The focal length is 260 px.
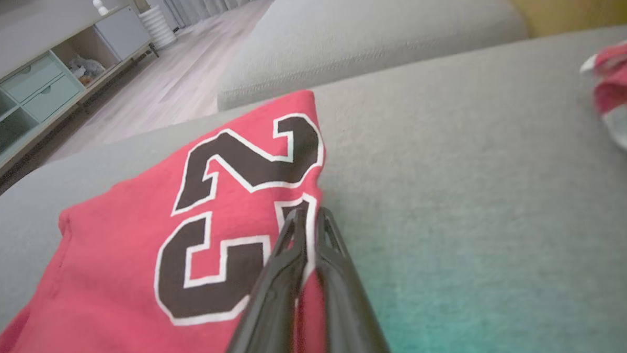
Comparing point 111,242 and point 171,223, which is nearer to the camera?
point 171,223

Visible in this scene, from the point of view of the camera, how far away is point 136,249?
0.423 feet

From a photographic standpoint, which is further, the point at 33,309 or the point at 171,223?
the point at 33,309

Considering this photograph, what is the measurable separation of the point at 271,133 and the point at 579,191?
15.2 centimetres

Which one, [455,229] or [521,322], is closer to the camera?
[521,322]

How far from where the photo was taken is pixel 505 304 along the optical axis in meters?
0.101

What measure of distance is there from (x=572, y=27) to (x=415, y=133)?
0.363 meters

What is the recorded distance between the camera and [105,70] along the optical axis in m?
2.129

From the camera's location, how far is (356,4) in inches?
19.76

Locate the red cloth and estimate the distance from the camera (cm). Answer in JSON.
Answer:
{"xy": [128, 259], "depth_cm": 12.8}

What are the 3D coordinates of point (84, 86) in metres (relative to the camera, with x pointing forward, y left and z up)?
(1.955, 1.780, 0.703)

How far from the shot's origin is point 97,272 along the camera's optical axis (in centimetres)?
13.5

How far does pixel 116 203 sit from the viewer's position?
0.165m

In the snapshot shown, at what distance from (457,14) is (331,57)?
19.4 cm

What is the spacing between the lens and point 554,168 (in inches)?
5.36

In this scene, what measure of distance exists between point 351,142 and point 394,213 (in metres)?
0.073

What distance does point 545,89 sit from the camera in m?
0.184

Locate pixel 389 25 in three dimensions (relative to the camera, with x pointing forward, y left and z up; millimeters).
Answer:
(421, -119, 236)
